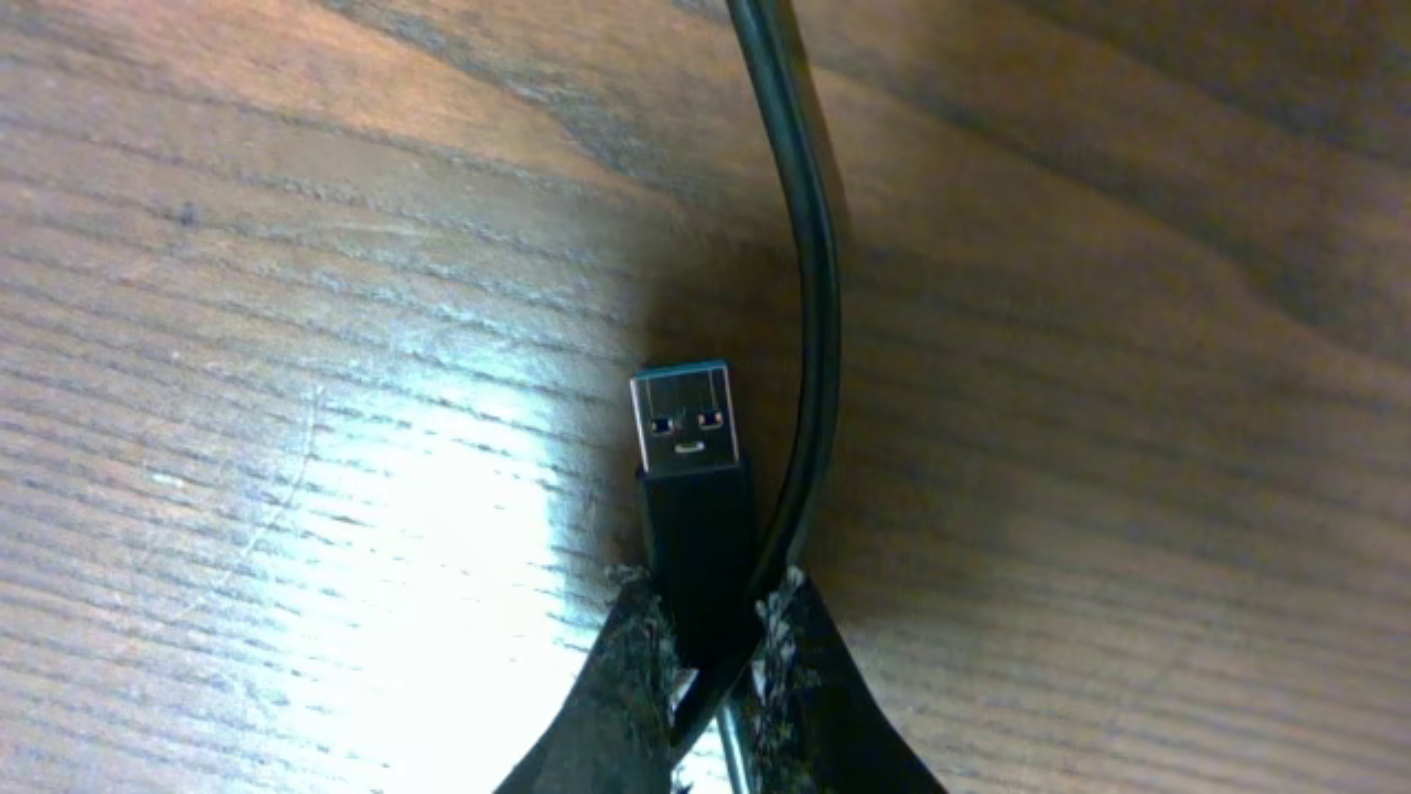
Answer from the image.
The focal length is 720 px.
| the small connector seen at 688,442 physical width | 1.1 centimetres |
